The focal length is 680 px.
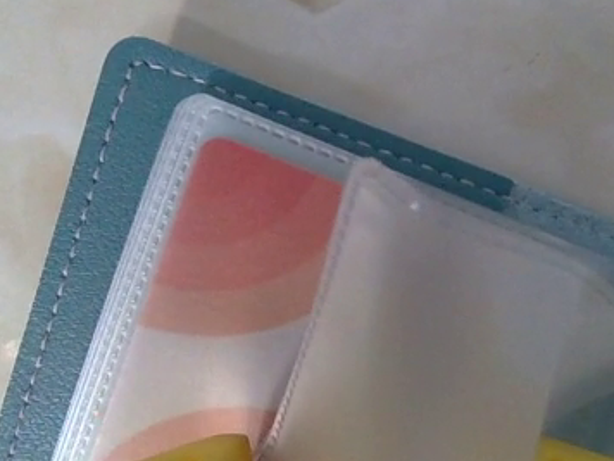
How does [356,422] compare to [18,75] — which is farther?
[18,75]

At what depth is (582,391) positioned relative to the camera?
0.097 m

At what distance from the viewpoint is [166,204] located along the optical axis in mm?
103

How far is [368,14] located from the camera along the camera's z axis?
0.095 m

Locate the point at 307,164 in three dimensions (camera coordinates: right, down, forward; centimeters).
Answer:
(0.0, -1.0, 9.9)

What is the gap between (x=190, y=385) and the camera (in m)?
0.107

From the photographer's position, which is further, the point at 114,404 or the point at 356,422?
the point at 114,404

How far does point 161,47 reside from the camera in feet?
0.326

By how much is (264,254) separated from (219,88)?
0.082 feet

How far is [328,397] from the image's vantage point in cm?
8.5

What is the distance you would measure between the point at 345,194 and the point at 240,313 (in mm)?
27

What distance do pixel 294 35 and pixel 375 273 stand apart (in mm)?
38

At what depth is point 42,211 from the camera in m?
0.106

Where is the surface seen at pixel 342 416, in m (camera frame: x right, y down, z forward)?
(0.004, 0.023, 0.084)

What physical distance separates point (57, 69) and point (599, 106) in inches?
3.09

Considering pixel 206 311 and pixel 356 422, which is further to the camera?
pixel 206 311

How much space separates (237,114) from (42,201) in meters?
0.033

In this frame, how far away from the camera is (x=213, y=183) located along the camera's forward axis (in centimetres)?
10.1

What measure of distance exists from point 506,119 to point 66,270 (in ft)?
0.227

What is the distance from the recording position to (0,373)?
0.366 feet

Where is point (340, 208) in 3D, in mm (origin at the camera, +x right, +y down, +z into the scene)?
(5, -3, 91)
